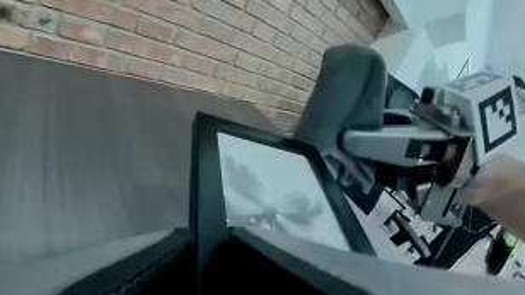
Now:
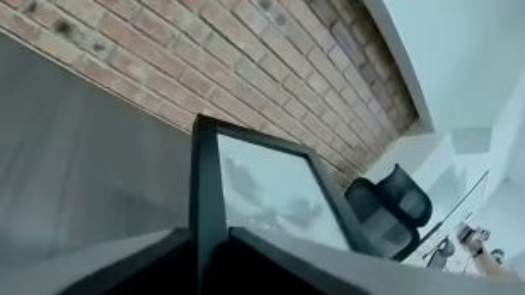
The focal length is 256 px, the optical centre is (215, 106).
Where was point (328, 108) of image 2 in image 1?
[296, 24]
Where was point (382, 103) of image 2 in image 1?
[350, 8]
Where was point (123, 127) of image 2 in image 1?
[93, 93]
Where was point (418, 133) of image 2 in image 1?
[392, 33]
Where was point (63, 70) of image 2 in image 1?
[16, 57]
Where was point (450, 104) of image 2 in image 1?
out of view
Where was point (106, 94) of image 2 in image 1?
[67, 67]
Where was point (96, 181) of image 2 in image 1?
[77, 152]
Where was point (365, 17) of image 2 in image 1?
out of view
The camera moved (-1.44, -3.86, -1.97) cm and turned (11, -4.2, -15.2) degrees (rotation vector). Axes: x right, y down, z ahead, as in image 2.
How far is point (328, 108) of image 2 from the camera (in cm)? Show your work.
Same point in image 1: (296, 24)
Lens distortion: small
Corrected for the turn = (296, 24) rotated by (-11, 4.2, 15.2) degrees = (326, 100)
Parallax in y = 100 - 108 = -8 px, too small to triangulate
Estimated depth: about 96.2 cm
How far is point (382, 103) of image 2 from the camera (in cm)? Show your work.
Same point in image 1: (350, 8)
Lens distortion: too large to triangulate
Estimated depth: about 105.8 cm
